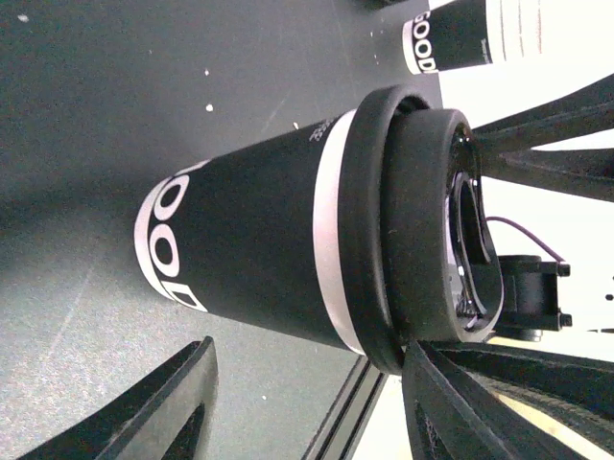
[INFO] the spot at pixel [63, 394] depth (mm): 128
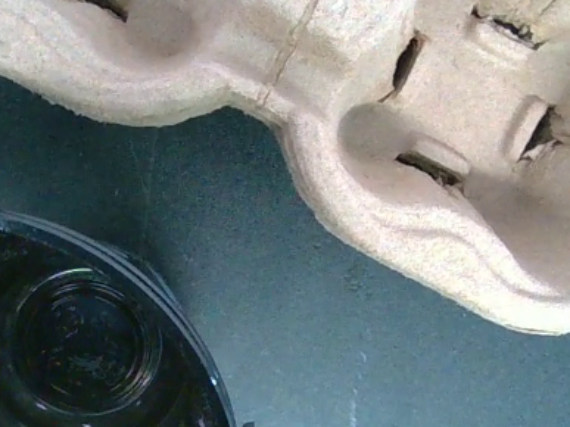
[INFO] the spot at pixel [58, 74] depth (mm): 119
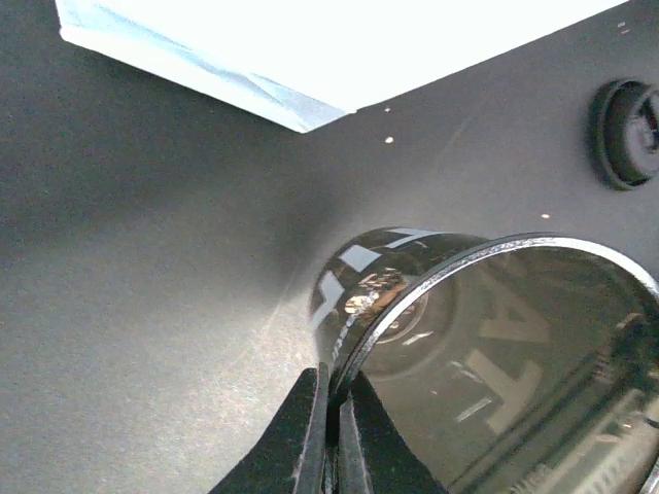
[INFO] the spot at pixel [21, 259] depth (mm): 166
